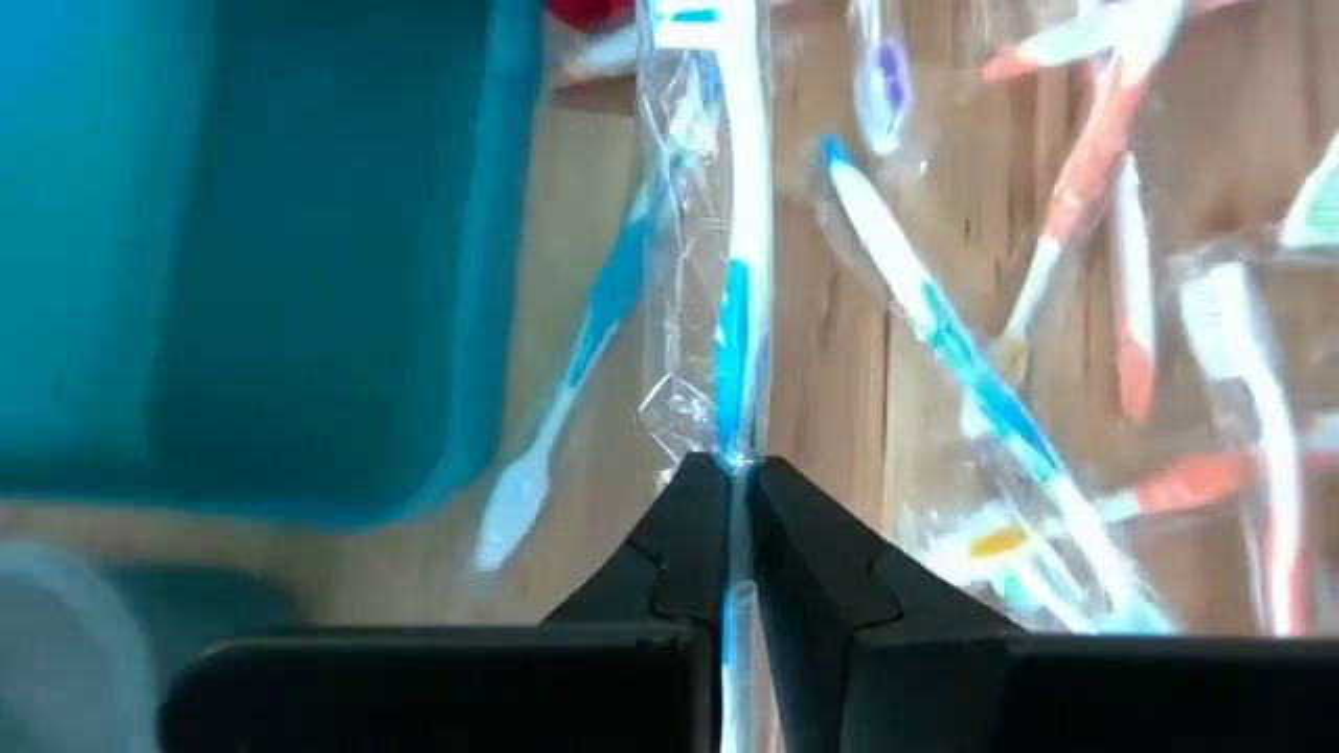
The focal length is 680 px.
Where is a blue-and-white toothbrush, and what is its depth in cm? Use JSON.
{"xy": [517, 494], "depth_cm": 19.9}
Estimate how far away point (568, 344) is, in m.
0.208
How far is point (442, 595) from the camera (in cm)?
19.5
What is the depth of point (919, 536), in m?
0.198
